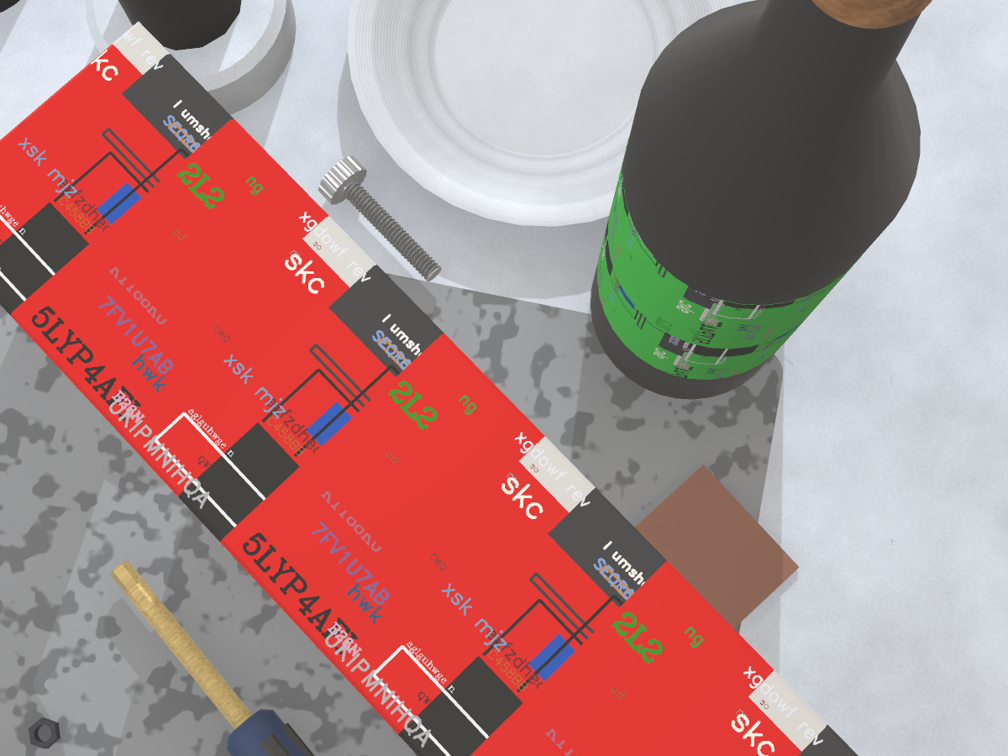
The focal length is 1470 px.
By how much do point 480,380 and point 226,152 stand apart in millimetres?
65

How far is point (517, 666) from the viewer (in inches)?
10.26

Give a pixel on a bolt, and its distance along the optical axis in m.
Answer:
[350, 189], 0.568 m

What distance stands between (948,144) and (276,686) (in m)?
0.34

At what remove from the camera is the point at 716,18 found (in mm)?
380

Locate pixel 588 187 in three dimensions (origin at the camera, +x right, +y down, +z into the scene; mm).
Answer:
(33, -73, 569)

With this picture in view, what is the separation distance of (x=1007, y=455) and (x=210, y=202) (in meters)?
0.38

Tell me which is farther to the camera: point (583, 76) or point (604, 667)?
point (583, 76)

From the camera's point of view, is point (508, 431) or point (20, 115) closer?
point (508, 431)

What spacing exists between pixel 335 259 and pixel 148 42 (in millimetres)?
57

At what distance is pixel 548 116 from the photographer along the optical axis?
58.4cm

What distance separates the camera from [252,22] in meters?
0.56

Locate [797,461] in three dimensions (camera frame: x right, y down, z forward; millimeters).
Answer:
(112, 32, 562)

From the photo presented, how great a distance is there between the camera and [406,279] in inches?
22.62

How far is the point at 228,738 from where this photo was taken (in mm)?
524

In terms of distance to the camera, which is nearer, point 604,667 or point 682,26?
point 604,667

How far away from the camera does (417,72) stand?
583 mm

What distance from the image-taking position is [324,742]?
1.773 ft
